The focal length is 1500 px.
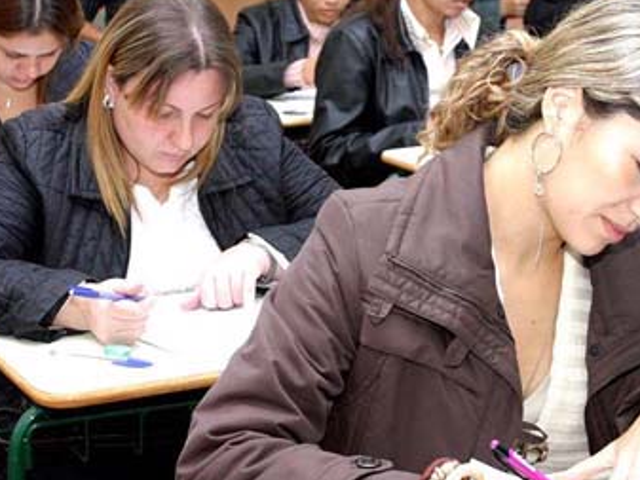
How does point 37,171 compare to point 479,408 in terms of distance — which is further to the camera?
point 37,171

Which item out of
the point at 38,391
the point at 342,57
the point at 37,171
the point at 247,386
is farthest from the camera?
the point at 342,57

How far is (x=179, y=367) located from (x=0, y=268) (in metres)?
0.34

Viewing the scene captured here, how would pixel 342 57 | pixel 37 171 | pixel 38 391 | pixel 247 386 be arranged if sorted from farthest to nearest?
pixel 342 57
pixel 37 171
pixel 38 391
pixel 247 386

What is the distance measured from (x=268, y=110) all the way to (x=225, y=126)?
14 centimetres

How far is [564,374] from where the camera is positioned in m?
1.73

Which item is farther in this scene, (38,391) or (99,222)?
(99,222)

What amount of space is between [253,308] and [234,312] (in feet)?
0.13

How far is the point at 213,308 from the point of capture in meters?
2.36

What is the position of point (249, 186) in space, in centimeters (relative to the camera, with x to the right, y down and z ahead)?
(-12, -9, 259)

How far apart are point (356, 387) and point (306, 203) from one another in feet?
3.36

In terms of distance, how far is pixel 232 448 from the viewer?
4.92ft

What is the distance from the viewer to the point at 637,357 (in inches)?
67.3

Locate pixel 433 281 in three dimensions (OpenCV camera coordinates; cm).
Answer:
(12, 4, 160)

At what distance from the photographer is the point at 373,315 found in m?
1.59

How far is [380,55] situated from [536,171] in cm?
220

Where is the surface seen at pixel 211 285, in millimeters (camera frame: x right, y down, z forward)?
(-169, 71, 2342)

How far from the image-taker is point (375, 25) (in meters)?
3.84

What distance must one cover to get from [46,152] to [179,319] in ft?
1.16

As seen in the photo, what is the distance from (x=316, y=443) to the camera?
1594 mm

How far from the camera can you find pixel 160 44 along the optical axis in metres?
2.33

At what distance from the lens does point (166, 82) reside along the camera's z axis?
2.32m

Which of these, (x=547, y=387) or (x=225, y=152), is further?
(x=225, y=152)
